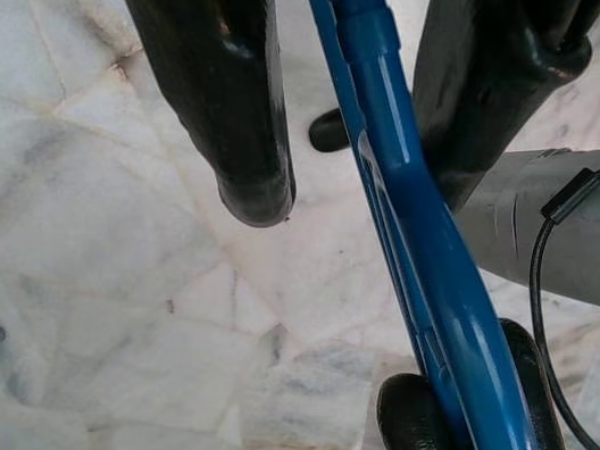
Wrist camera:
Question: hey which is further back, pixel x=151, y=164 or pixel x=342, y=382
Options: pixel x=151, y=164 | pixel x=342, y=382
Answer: pixel x=342, y=382

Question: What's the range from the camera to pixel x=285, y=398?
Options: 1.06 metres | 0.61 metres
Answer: 1.06 metres

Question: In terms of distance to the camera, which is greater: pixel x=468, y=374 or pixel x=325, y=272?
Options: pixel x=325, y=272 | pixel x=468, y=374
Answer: pixel x=325, y=272

